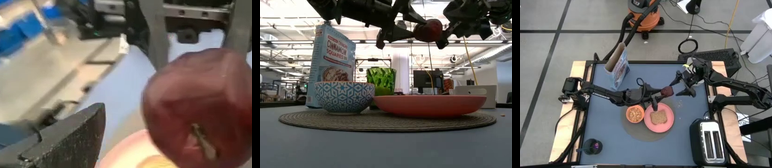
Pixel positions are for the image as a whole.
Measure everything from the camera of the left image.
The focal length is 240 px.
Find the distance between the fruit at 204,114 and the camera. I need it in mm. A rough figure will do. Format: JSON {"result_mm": 102}
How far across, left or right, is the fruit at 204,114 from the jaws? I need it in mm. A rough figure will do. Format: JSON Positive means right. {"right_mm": 8}
